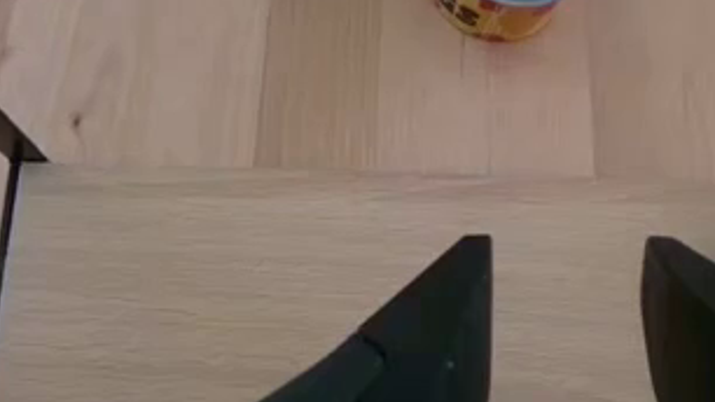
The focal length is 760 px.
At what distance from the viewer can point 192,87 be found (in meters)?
0.310

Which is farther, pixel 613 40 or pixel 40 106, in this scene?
pixel 613 40

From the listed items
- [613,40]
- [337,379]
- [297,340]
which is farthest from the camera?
[613,40]

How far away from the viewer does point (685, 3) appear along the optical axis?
34.1 cm

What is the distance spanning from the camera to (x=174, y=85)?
309 mm

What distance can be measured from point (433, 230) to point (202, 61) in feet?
0.405

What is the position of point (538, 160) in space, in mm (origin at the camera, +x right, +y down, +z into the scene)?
(76, -17, 313)

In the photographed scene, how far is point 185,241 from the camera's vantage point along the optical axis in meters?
0.245

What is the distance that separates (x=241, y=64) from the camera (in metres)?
0.314

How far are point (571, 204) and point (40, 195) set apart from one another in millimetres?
168

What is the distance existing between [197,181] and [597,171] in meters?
0.163

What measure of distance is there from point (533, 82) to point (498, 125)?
2.7 centimetres

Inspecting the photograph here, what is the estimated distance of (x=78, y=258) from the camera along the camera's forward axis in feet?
0.794

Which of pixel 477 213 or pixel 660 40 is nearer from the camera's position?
pixel 477 213

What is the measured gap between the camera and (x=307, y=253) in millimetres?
247

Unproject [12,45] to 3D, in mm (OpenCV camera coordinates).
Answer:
(-127, -59, 309)

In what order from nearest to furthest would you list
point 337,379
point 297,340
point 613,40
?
point 337,379 < point 297,340 < point 613,40

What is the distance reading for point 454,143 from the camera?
311 millimetres

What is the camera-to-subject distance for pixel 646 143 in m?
0.319

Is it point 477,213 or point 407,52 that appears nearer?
point 477,213

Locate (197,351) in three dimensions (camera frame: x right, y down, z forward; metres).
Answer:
(-0.045, 0.044, 0.236)

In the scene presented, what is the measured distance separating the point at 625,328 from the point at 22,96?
234 millimetres

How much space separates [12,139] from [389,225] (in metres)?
0.111
